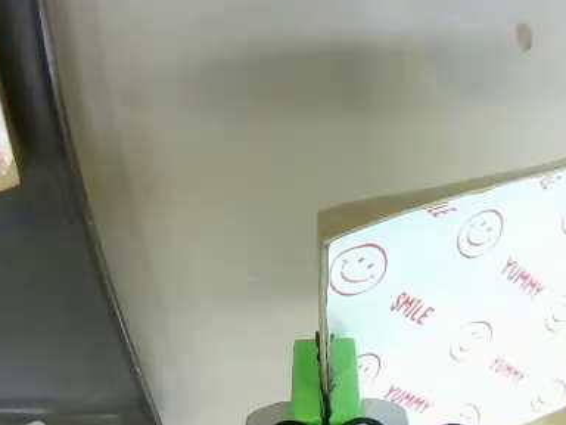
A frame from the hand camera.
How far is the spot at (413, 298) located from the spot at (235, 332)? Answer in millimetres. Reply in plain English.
The direct distance between the spot at (413, 298) and the spot at (235, 332) works out to 207mm.

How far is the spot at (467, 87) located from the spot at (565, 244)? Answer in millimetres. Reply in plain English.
The direct distance between the spot at (467, 87) and the spot at (565, 244) works out to 140mm.

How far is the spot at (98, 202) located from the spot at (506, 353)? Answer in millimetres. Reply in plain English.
The direct distance between the spot at (98, 202) and the spot at (506, 353) works out to 231mm.

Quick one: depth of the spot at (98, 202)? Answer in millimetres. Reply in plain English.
From where the picture was taken, the spot at (98, 202) is about 300mm away.

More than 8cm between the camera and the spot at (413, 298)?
yes

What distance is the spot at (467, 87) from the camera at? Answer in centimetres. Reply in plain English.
The camera is separated from the spot at (467, 87) by 28.4cm.

